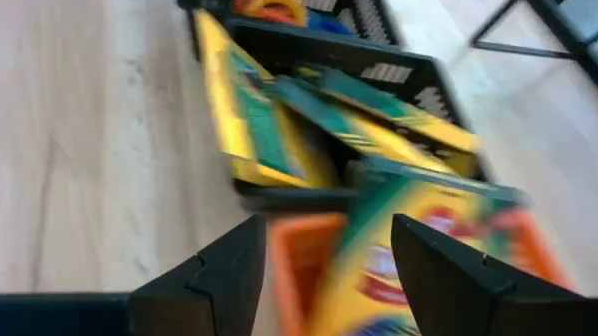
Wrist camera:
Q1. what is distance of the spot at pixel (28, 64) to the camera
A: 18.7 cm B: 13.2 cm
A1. A

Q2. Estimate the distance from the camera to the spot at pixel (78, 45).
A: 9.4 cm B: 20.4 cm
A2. B

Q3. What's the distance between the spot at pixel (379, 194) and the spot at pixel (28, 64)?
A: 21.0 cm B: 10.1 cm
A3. A

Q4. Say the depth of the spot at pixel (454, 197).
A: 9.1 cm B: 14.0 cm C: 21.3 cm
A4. B

